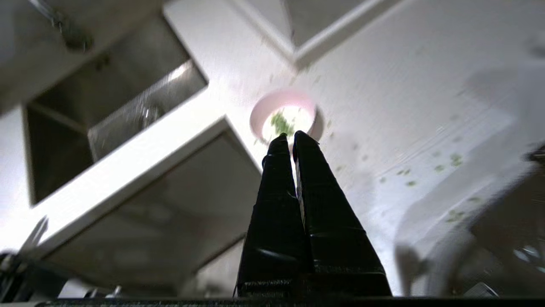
| depth to point (431, 221) | 0.374m. |
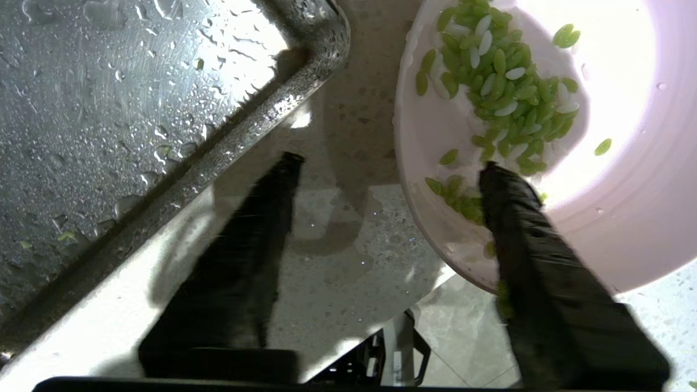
| depth to point (587, 83) | 0.150m. |
